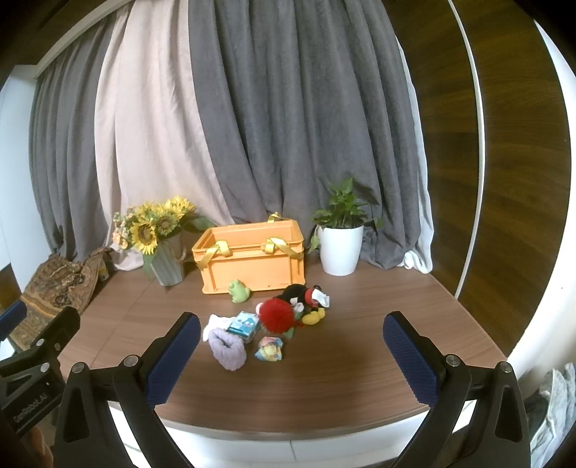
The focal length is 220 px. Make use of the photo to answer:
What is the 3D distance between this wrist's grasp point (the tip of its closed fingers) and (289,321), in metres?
0.317

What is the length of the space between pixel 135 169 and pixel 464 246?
3.378 feet

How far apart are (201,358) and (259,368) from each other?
124mm

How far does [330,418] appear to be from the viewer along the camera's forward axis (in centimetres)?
26.2

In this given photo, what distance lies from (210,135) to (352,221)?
1.764 ft

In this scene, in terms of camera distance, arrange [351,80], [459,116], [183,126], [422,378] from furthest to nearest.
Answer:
1. [183,126]
2. [351,80]
3. [459,116]
4. [422,378]

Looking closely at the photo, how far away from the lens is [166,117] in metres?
0.541

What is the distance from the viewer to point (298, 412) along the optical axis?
0.278 m

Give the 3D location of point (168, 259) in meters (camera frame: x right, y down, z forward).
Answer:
(-0.371, 0.036, 0.597)

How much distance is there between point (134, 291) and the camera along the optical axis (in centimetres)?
60.5

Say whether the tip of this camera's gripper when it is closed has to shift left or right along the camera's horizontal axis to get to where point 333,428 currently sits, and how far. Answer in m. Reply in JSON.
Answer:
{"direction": "right", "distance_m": 0.061}

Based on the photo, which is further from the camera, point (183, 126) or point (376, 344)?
point (183, 126)

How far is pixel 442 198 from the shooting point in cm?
51.4

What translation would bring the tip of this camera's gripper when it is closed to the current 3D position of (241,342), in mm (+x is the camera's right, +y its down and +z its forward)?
(-91, 134, 238)

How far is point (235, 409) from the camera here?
11.07 inches

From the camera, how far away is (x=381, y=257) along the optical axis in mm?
672

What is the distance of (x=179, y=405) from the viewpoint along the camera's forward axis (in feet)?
0.899

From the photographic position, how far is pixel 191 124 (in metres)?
0.621

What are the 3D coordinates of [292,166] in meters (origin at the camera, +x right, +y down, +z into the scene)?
(0.004, -0.240, 0.626)

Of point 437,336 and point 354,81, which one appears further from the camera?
point 354,81

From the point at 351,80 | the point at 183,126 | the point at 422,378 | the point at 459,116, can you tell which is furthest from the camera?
the point at 183,126

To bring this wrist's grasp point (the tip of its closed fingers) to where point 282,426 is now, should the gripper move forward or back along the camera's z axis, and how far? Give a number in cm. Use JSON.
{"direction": "forward", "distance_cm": 12.5}

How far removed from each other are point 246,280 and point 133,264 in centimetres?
57.0

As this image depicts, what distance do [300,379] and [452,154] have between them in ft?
2.079

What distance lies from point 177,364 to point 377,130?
2.133 feet

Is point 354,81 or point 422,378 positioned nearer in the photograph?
point 422,378

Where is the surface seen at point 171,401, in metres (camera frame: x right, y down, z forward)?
(-0.212, 0.272, 0.277)
